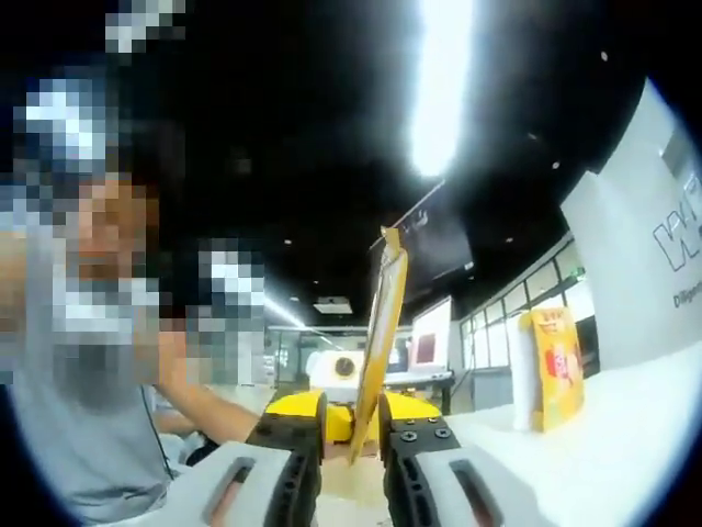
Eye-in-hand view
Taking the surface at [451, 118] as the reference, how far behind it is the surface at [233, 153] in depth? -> Approx. 0.36 m.
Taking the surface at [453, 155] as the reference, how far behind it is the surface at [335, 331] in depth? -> Approx. 3.17 m.
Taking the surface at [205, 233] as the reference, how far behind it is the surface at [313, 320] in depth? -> Approx. 2.38 m.
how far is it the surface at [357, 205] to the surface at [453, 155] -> Approx. 1.18 m.
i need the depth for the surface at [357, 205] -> Approx. 2.46 m.
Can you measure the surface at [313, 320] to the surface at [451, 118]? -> Approx. 4.54 m.
